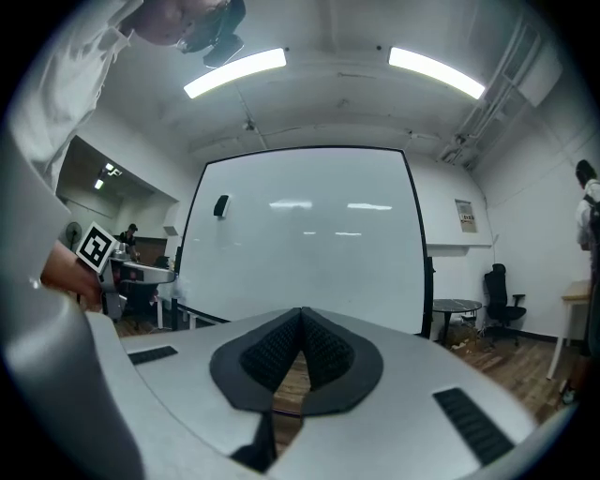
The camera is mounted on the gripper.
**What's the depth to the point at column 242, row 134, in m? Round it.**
2.07 meters

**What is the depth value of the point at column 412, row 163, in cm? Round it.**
190 centimeters

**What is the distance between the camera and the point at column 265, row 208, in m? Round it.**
0.65 meters

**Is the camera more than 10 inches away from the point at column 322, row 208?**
Yes

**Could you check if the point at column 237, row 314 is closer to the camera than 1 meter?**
Yes

